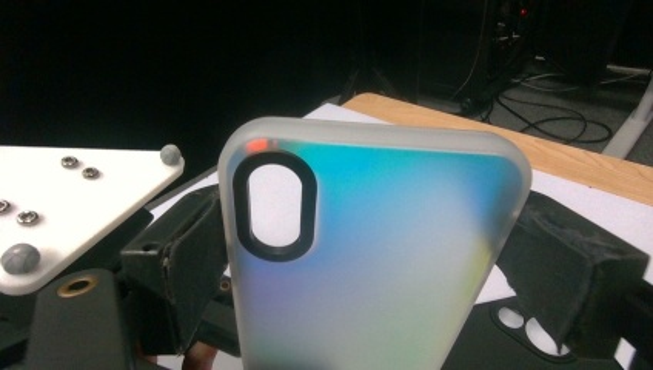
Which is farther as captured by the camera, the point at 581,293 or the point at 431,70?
the point at 431,70

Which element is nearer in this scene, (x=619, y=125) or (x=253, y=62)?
(x=253, y=62)

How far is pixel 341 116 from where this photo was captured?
548 millimetres

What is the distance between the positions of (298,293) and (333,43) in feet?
4.856

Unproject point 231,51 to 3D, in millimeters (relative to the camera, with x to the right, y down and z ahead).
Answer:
(-307, -433, 1091)

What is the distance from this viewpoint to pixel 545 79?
1762 millimetres

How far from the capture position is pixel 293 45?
1.283 metres

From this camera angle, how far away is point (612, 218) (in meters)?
0.320

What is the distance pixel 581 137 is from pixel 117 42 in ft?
5.488

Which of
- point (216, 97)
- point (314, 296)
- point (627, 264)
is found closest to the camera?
point (627, 264)

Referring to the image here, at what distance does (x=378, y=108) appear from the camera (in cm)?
58.4

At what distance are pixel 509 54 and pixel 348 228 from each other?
1.876 metres

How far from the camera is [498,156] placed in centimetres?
6.9

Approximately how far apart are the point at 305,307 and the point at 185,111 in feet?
3.515

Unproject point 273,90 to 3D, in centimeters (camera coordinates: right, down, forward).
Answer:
(-20.1, -36.1, 128.7)

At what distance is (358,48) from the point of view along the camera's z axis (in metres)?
1.450

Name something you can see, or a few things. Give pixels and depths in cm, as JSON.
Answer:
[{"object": "case", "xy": [370, 255], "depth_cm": 8.2}]

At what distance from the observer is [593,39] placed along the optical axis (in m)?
1.347
